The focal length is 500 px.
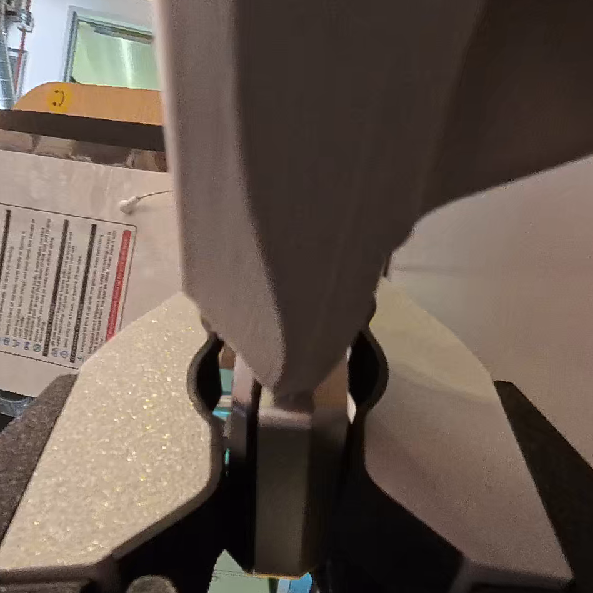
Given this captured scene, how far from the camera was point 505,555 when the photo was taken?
0.208 feet

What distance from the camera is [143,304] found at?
0.406 meters

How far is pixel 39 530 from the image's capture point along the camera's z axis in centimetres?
6.4

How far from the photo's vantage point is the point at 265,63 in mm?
27
